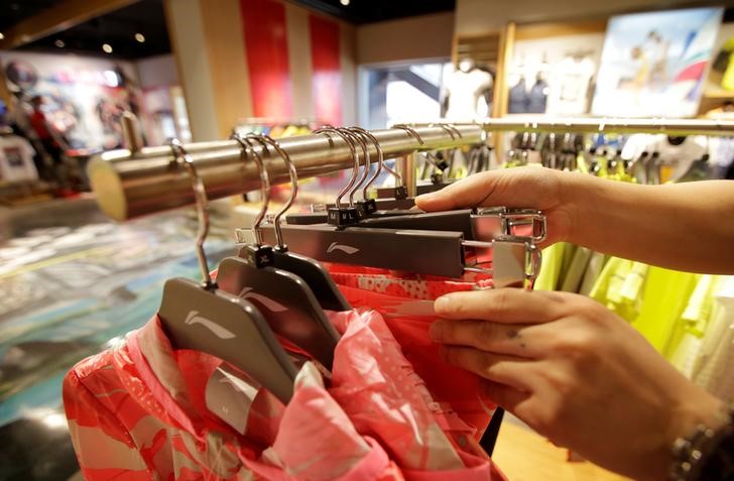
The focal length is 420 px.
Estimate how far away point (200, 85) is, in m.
3.220
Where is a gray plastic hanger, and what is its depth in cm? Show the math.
Position in the image: (221, 313)
Edges: (170, 143), (283, 401)
Size in pixels = √((283 - 170)² + (401 - 143)²) = 282 px
Actual size ≈ 27.7 cm
Depth = focal length × actual size / size in pixels = 420 × 27.7 / 282 = 41.3 cm
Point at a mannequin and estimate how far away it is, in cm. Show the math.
Position in the image: (468, 92)
Edges: (461, 119), (473, 62)
Size in pixels = √((473 - 461)² + (119 - 62)²) = 58 px
Actual size ≈ 41.8 cm
Depth = focal length × actual size / size in pixels = 420 × 41.8 / 58 = 302.7 cm
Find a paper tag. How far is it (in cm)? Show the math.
Position in the image: (231, 396)
Edges: (219, 367), (244, 433)
Size in pixels = √((244 - 219)² + (433 - 367)²) = 71 px
Actual size ≈ 7.8 cm
Depth = focal length × actual size / size in pixels = 420 × 7.8 / 71 = 46.1 cm
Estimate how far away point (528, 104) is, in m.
2.786
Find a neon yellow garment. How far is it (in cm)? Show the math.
Position in the image: (646, 298)
Edges: (603, 269), (683, 325)
Size in pixels = √((683 - 603)² + (325 - 269)²) = 98 px
Actual size ≈ 21.4 cm
Depth = focal length × actual size / size in pixels = 420 × 21.4 / 98 = 91.7 cm
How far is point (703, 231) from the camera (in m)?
0.584
